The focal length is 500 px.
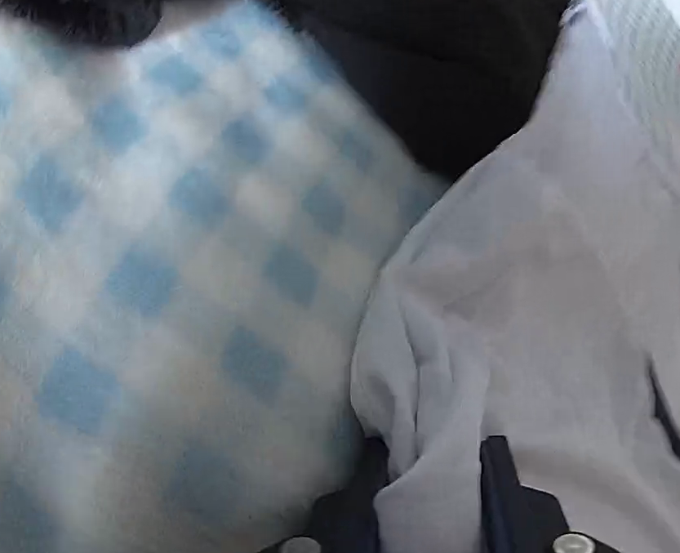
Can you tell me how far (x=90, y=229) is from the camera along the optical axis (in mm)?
90

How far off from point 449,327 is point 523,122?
0.324ft

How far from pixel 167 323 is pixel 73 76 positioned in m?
0.063

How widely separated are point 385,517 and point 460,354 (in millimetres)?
47

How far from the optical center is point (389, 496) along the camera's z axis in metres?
0.088

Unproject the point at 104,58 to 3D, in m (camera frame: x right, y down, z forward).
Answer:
(-0.060, -0.054, 0.106)

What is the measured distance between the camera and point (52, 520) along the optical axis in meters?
0.059

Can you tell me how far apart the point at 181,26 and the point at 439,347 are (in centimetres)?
11.6

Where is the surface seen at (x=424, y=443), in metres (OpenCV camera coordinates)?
(0.017, 0.035, 0.100)

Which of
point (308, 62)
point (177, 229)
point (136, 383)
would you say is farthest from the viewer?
point (308, 62)

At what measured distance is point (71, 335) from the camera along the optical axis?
0.255 feet

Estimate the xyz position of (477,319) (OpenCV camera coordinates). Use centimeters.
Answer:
(3.9, 1.2, 13.9)

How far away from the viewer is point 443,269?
135 mm

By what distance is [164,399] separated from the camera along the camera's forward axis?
0.271ft

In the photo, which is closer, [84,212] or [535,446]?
[84,212]

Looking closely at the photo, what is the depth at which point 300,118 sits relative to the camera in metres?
0.144

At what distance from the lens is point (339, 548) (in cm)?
7.6

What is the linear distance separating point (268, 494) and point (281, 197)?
7.0 centimetres

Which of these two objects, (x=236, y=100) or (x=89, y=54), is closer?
(x=89, y=54)

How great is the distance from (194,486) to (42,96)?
0.085 metres

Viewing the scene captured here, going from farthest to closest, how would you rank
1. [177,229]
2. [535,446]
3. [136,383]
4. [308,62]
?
[308,62] > [535,446] > [177,229] > [136,383]

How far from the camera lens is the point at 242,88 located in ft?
0.445

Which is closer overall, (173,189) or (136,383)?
(136,383)
